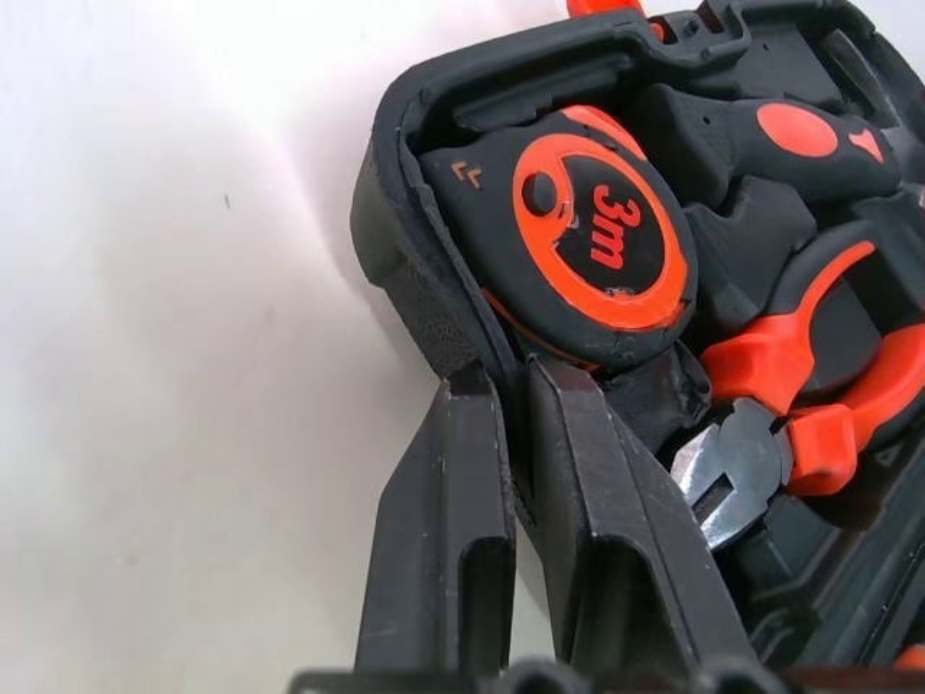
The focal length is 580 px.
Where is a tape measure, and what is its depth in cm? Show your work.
Location: (570, 230)
Edge pixels: (519, 127), (636, 362)
Size in pixels = √((636 - 519)² + (362 - 127)²) = 263 px
Actual size ≈ 5.1 cm
Depth = focal length × actual size / size in pixels = 580 × 5.1 / 263 = 11.2 cm
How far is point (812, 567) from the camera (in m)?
0.12
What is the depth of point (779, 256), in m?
0.14
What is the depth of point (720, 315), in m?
0.13
